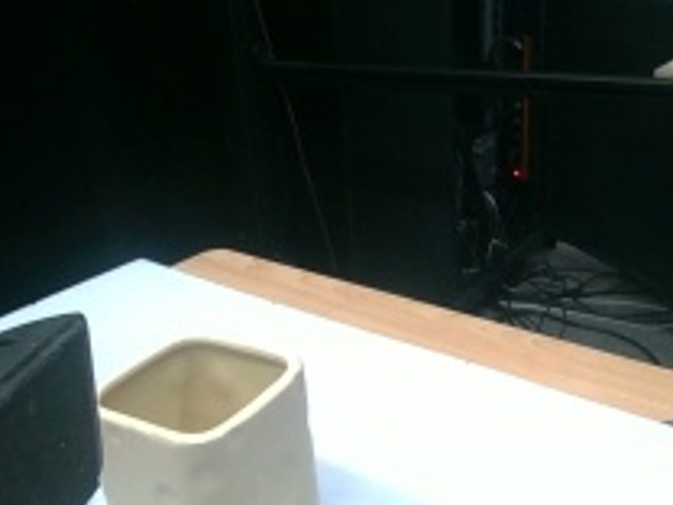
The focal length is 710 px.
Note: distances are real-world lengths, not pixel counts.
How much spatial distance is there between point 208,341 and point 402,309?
0.318 metres

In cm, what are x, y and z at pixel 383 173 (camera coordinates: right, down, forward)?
(11.3, -18.7, 169.1)

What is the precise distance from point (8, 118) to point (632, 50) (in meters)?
1.501

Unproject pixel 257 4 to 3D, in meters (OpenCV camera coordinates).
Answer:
(-0.174, -0.545, 1.587)

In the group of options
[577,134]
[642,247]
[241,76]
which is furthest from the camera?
[577,134]

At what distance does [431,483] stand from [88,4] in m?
1.316

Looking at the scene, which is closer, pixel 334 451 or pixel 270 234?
pixel 334 451

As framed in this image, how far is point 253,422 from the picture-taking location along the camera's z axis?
0.961 ft

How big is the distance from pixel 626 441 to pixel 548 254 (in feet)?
6.784

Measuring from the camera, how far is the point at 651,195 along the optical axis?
6.020 ft

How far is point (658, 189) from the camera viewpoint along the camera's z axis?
1.803 metres

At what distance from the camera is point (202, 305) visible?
0.656 m

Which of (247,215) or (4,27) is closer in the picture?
(4,27)

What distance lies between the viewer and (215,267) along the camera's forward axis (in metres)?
0.779

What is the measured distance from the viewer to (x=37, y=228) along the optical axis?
1.415 meters

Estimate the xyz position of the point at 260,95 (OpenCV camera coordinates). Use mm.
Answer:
(-173, -359, 1642)

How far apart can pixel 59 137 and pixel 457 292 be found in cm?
110.8

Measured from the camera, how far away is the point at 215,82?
5.420ft

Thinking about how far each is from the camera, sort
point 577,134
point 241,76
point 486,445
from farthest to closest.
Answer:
1. point 577,134
2. point 241,76
3. point 486,445

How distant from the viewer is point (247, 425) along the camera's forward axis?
29.0 cm

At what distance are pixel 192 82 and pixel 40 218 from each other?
1.533 ft

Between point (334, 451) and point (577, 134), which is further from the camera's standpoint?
point (577, 134)

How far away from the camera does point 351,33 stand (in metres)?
1.518
